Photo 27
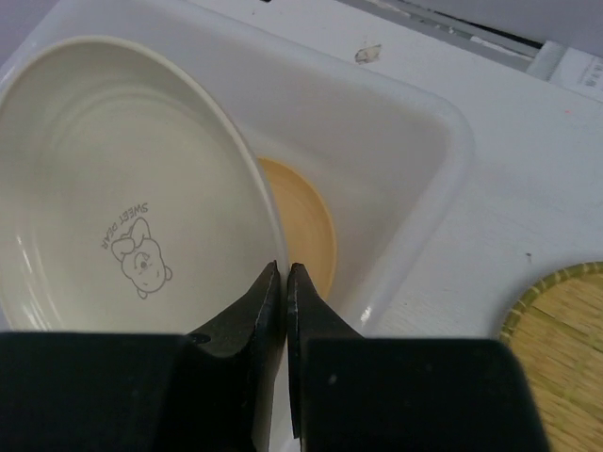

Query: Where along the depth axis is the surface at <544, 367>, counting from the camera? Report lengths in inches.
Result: 11.0 inches.
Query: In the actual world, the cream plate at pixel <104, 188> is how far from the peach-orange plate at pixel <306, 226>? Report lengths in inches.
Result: 7.6 inches.
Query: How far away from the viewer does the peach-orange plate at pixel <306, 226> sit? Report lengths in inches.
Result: 13.7 inches.
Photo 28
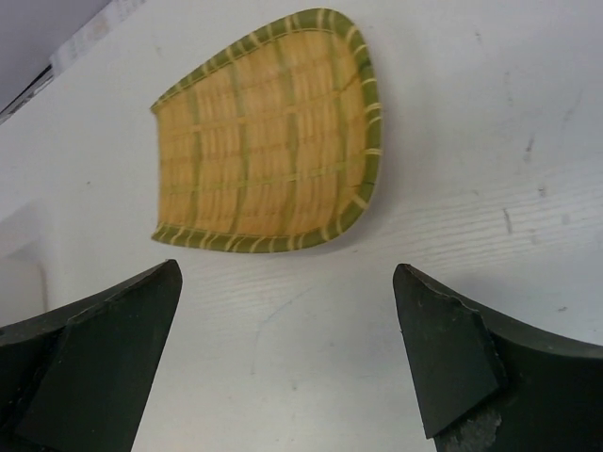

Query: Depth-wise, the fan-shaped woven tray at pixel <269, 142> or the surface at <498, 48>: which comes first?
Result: The surface at <498, 48>.
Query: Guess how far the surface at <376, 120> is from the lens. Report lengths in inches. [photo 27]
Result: 10.7 inches.
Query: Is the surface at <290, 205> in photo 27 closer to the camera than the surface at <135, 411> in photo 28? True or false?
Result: False.
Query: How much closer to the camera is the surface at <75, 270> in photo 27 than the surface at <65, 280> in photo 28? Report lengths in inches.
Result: 9.3 inches.
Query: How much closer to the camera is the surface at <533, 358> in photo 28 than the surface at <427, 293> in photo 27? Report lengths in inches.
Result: 10.3 inches.
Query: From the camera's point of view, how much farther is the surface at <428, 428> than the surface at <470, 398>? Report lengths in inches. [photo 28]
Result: 1.1 inches.
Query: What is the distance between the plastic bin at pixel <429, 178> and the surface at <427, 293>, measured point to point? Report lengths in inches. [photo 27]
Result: 5.1 inches.
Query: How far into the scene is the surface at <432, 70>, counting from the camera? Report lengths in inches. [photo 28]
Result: 9.4 inches.
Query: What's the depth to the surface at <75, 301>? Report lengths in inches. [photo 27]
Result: 8.1 inches.
